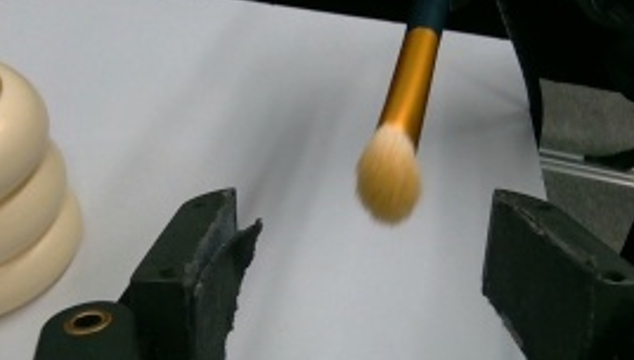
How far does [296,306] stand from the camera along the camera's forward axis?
0.888 ft

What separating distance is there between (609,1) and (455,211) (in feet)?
0.49

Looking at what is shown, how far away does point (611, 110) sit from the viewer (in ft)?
5.55

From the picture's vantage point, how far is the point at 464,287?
11.34 inches

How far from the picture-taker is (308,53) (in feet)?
1.51

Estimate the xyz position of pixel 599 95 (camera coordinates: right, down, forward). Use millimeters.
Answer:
(966, -287, 1750)

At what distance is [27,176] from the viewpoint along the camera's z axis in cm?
22.6

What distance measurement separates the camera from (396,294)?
0.921 feet

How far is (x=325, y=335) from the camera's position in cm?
26.0

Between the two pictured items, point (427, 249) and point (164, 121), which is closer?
point (427, 249)

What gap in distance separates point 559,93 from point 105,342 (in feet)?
6.24

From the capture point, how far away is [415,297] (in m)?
0.28

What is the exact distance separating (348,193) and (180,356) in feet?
0.88

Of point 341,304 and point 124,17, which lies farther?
point 124,17

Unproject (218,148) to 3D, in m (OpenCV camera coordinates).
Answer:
(-0.068, -0.022, 0.360)

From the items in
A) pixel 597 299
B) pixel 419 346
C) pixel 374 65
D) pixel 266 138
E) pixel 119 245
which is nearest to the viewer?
pixel 597 299

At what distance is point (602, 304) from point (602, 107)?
6.156 feet

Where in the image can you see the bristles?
(389, 181)
